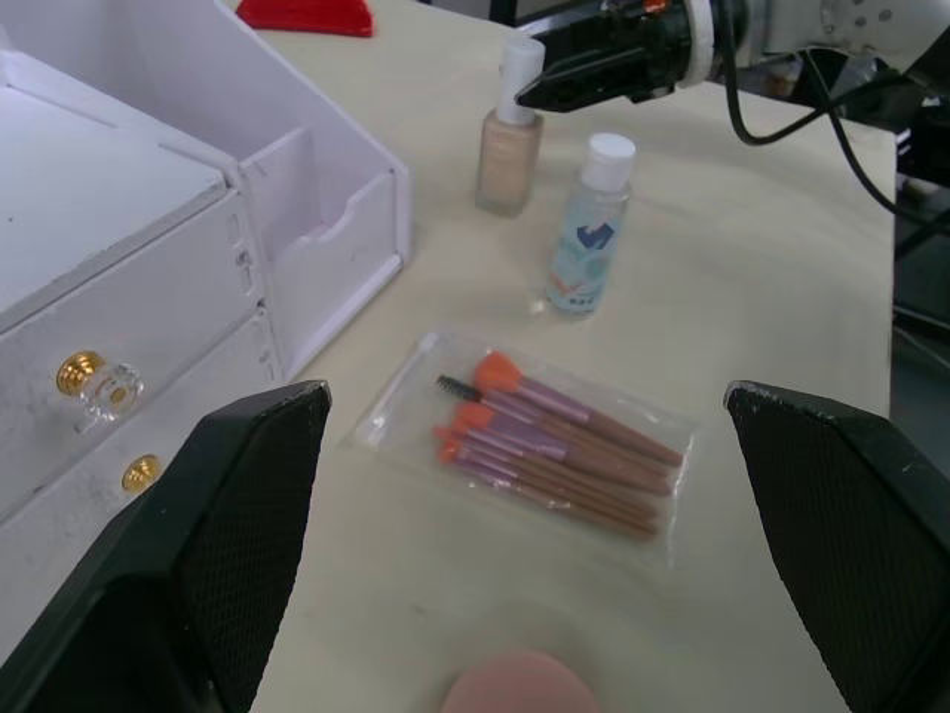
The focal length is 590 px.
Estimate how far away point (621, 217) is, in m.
0.297
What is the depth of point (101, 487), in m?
0.196
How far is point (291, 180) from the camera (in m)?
0.313
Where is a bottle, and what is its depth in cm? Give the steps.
Position in the image: (591, 226)
Edge pixels: (569, 312), (616, 135)
Size in pixels = sqrt((616 - 569)**2 + (312 - 135)**2) = 183 px
True size ~ 9.6 cm
Distance = focal length * true size / size in pixels = 590 * 9.6 / 183 = 31.0 cm
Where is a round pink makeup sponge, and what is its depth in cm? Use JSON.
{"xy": [523, 682], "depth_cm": 19.4}
